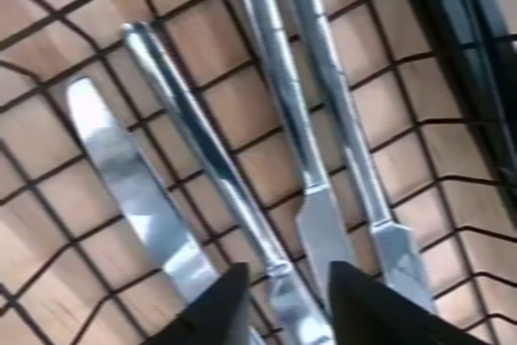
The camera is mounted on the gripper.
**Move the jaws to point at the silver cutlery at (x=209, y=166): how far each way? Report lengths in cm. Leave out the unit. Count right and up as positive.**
[-2.9, 1.1]

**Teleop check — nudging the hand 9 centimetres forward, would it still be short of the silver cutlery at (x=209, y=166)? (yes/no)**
no

